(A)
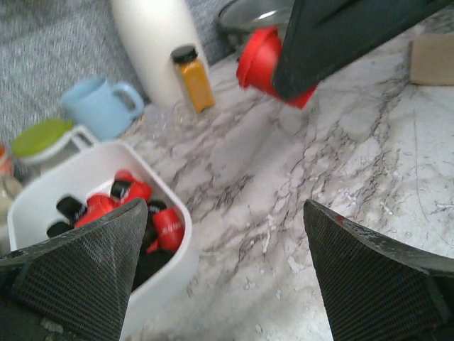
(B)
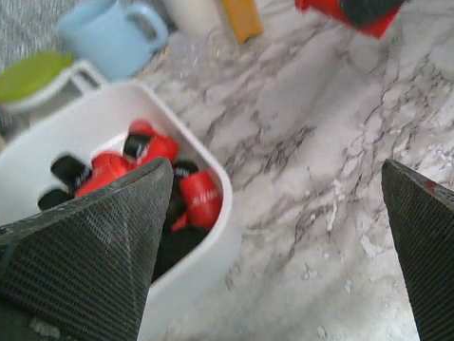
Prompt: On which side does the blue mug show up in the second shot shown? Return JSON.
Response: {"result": "left"}

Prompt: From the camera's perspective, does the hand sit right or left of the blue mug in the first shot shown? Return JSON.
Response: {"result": "right"}

